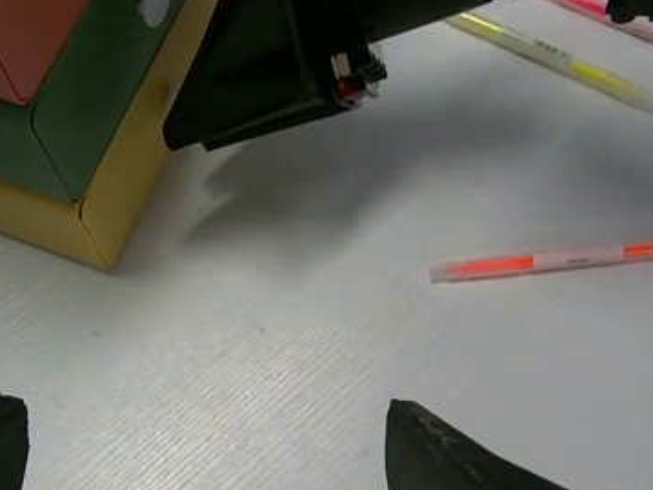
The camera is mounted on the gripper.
> Is the white knob at pixel (155, 4) less than 0.1 metres from where the fingers end?
no
> The distance from the gripper fingertips to the green drawer at pixel (46, 146) is what?
approx. 0.174 metres
> What is the depth gap between the gripper fingertips and the yellow pen at pixel (490, 31), along the approach direction only?
approx. 0.338 metres
> What's the straight-line gap from fingertip to the orange pen at pixel (648, 250)?
approx. 0.334 metres
> Right or left: which way to slide the gripper toward the yellow pen at pixel (490, 31)?
right
